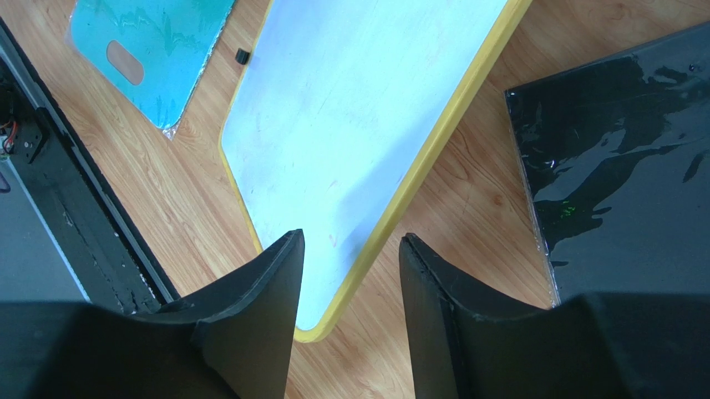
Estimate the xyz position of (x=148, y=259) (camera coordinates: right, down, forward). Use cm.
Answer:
(-27.4, 8.3, 48.4)

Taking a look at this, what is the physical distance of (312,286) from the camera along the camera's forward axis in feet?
0.593

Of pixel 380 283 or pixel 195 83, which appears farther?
pixel 195 83

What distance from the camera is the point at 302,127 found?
0.231 metres

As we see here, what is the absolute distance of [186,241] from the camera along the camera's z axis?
17.75 inches

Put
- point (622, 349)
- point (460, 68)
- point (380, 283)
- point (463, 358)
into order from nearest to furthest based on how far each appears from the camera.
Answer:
point (622, 349) → point (463, 358) → point (460, 68) → point (380, 283)

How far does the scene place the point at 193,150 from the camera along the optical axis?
433 millimetres

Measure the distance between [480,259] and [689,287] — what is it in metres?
0.140

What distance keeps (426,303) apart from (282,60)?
0.796ft

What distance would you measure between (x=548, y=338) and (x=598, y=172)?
0.271 m

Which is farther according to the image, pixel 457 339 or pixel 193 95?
pixel 193 95

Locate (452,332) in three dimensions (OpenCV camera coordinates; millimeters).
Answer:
(20, 26, 69)

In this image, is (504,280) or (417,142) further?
(504,280)

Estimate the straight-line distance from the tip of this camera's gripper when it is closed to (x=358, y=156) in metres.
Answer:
0.047

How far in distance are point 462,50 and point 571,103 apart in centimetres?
16.8

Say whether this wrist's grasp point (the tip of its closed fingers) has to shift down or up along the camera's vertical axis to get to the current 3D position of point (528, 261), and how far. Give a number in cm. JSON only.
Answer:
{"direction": "down", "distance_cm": 3.5}

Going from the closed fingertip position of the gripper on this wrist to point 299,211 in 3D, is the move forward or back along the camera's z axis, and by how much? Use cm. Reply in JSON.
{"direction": "forward", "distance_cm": 6.0}

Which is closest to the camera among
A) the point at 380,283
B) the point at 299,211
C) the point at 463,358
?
the point at 463,358

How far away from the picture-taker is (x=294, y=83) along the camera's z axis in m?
0.255

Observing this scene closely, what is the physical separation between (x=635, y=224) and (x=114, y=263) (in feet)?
1.982

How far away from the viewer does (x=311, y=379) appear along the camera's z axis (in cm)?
38.9

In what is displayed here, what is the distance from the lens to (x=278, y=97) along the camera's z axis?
272 millimetres

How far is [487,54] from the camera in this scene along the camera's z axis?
127 mm

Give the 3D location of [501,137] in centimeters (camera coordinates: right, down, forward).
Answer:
(12.4, -5.0, 29.3)

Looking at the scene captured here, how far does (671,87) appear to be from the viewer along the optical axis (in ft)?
0.772

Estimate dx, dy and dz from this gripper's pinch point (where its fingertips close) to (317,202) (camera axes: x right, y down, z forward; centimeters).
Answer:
(-1.7, -1.5, 4.7)

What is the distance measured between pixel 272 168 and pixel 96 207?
412 millimetres
